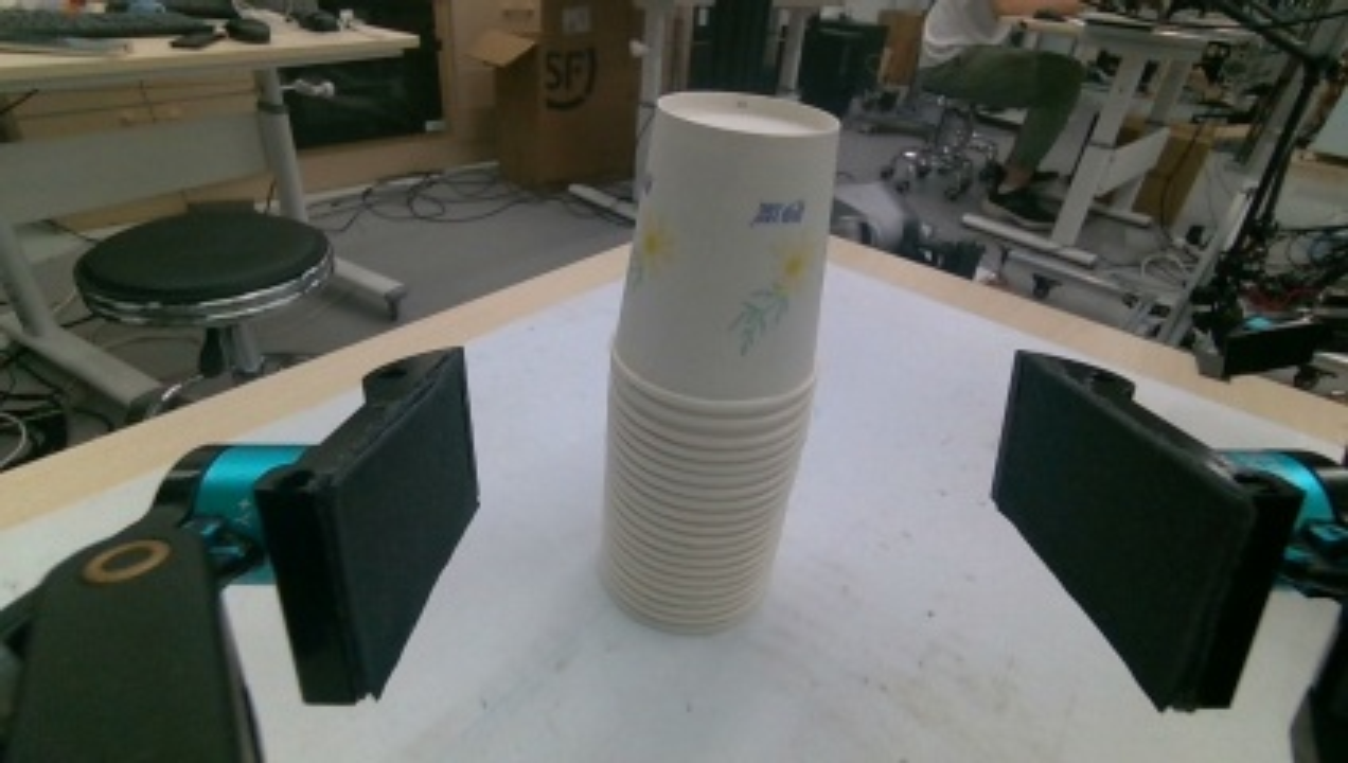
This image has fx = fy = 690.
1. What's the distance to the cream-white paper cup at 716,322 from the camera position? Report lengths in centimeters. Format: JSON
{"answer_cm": 20.0}
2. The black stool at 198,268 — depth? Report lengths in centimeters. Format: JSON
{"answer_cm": 93.3}
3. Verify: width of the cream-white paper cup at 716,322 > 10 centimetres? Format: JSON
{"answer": false}
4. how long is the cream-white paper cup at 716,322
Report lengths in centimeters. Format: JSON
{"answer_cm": 9.0}
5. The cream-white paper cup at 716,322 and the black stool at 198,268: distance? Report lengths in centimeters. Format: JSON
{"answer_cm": 99.6}
